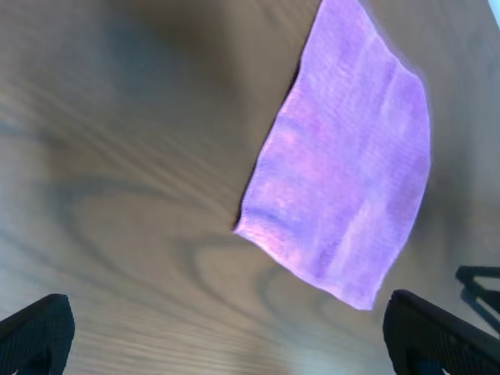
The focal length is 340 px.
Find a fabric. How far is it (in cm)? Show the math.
Location: (331, 201)
Edges: (300, 277), (392, 53)
Size in pixels = √((392 - 300)² + (277 - 53)²) = 242 px
Actual size ≈ 29.2 cm
Distance from the camera = focal length · actual size / size in pixels = 340 · 29.2 / 242 = 41.0 cm
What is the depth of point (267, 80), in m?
0.311
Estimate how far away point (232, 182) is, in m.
0.306
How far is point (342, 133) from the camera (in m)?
0.382
